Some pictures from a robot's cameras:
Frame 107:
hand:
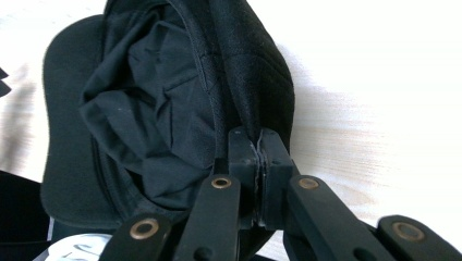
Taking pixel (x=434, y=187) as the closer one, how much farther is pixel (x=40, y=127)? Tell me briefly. The gap is 21.7 cm.
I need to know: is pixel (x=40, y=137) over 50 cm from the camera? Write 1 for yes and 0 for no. 0
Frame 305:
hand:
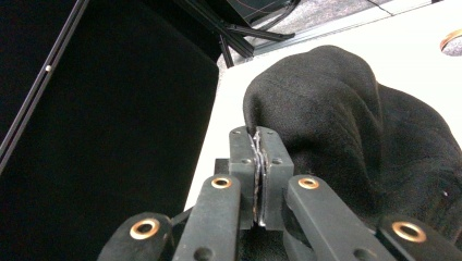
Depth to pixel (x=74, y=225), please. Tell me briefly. It's roughly 105.4 cm from the lens.
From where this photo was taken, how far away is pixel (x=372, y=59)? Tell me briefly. 41.6 cm from the camera.
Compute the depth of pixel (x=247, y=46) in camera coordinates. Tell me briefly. The depth is 170.5 cm.
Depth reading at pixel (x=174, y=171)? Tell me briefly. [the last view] Looks like 141.5 cm.
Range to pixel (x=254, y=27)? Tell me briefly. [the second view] I'd estimate 179.8 cm.
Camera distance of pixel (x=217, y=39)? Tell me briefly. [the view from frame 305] I'd estimate 169.6 cm.
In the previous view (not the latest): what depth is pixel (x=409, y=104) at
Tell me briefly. It's roughly 15.3 cm from the lens.
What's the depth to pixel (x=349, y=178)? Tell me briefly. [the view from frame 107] 16.9 cm from the camera.
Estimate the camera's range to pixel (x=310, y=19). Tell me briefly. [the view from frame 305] Pixel (x=310, y=19) sits about 144.6 cm away.
